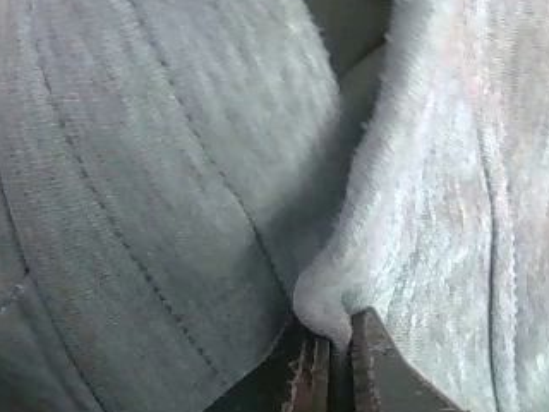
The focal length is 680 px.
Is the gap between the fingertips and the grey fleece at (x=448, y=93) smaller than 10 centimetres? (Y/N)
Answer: Y.
